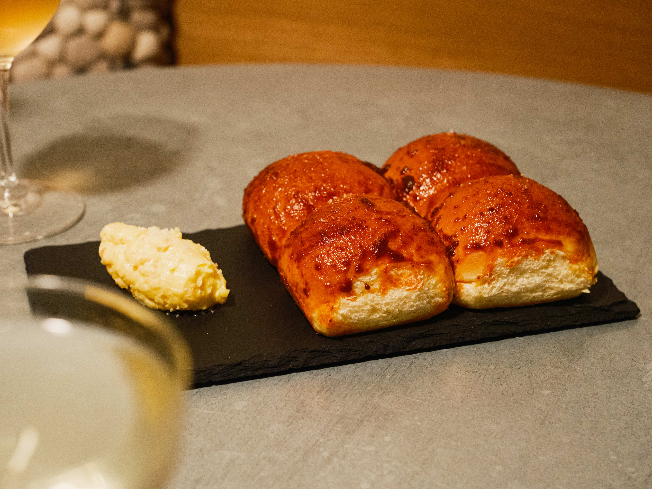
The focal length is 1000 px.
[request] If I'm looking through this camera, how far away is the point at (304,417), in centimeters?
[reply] 37.8
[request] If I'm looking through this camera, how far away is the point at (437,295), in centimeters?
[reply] 41.4
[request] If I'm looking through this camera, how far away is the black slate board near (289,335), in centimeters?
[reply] 41.1
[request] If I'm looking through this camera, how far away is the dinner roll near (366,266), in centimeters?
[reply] 40.5
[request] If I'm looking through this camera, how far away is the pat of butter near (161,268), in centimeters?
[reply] 41.6
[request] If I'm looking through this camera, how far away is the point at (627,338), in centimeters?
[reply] 42.8
